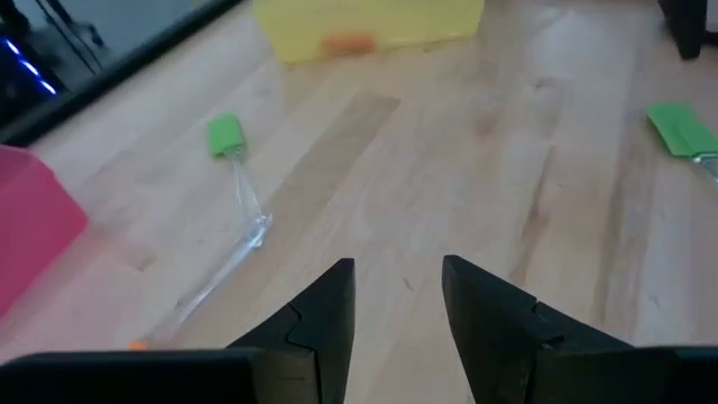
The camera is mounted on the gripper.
Looking at this photo, what's the depth of the spot at pixel 656,101? Answer: 0.314 m, roughly.
Looking at this photo, what's the depth of the spot at pixel 535,309? Answer: 0.071 m, roughly.
Looking at this photo, what's the depth of the spot at pixel 460,56? Answer: 0.397 m, roughly.
Looking at this photo, what's the depth of the spot at pixel 112,322? Answer: 0.246 m, roughly.
Looking at this photo, what's the depth of the spot at pixel 74,37? Answer: 2.838 m, roughly.
Looking at this photo, what's the depth of the spot at pixel 441,39? Answer: 0.418 m, roughly.
If I'm looking through this camera, how far away is the spot at pixel 496,34? Answer: 0.419 m, roughly.
